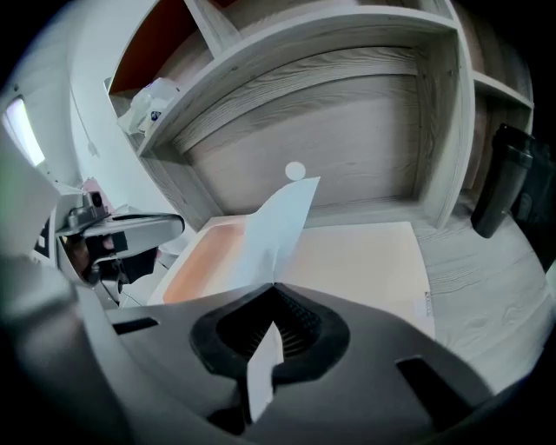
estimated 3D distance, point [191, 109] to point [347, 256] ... 435 mm
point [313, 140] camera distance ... 250 mm
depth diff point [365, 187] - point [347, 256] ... 65 mm
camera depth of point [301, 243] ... 286 mm
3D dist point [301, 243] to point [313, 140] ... 227 mm
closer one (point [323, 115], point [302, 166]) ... point [323, 115]
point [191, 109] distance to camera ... 198 mm
